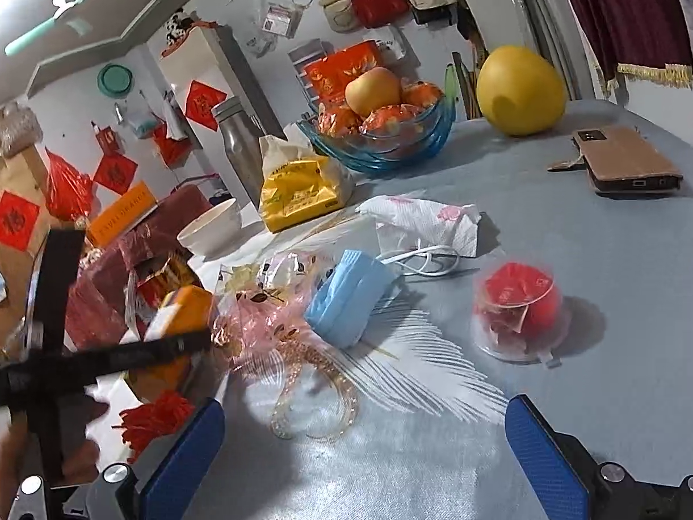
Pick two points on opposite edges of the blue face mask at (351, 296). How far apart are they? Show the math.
Physical size: about 6.6 cm
Edges: (322, 339), (377, 259)
Size in the image = sqrt((377 - 322)^2 + (339 - 259)^2) = 97 px
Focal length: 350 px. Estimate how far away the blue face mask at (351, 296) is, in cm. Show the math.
Depth = focal length * physical size / size in the image = 350 * 6.6 / 97 = 23.8 cm
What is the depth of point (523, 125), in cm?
40.6
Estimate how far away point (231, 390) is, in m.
0.24
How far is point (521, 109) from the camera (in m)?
0.38
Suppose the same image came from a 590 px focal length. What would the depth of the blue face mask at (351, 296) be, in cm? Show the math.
Depth = focal length * physical size / size in the image = 590 * 6.6 / 97 = 40.1 cm
